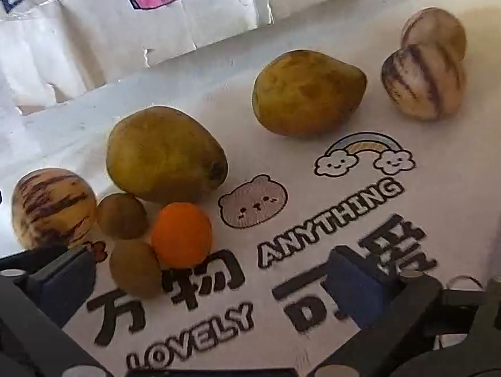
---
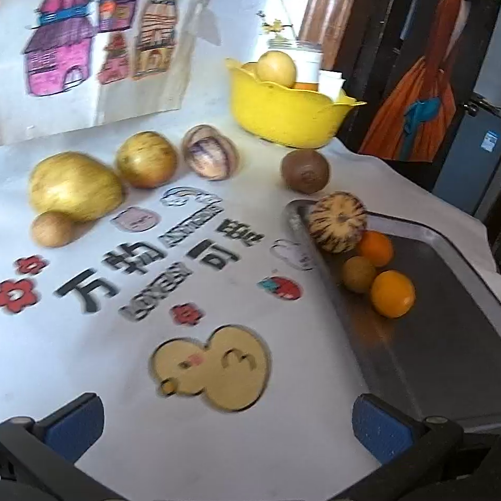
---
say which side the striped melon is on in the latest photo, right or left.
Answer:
right
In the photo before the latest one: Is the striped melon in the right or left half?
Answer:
left
